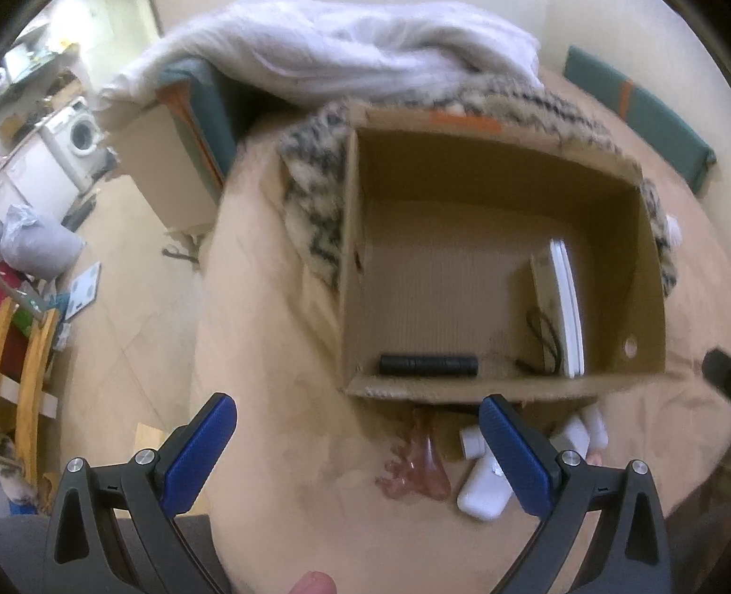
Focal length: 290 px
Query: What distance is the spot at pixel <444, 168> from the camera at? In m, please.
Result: ~0.229 meters
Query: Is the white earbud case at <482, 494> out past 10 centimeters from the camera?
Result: Yes
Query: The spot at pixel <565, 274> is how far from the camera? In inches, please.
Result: ~8.7 inches
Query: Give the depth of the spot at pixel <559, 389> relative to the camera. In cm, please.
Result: ~16.6 centimeters
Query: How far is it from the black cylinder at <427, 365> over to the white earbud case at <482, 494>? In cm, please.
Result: ~12.1 centimeters
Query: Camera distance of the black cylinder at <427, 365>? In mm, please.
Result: ~241 millimeters
